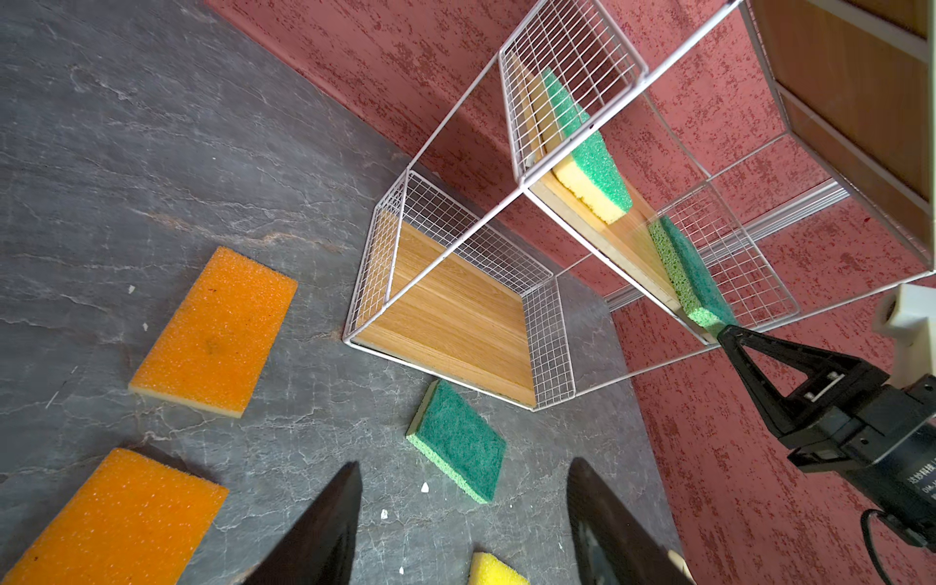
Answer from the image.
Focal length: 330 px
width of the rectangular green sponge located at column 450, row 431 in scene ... 7 cm.
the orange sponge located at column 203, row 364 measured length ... 12 cm.
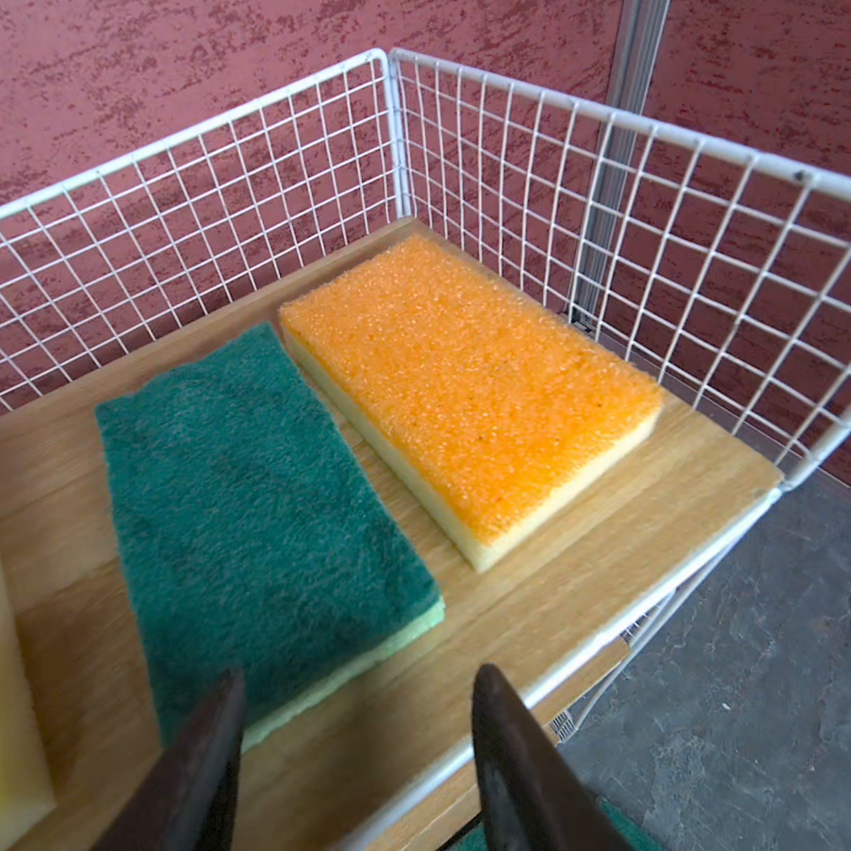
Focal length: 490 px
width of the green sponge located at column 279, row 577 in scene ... 7 cm.
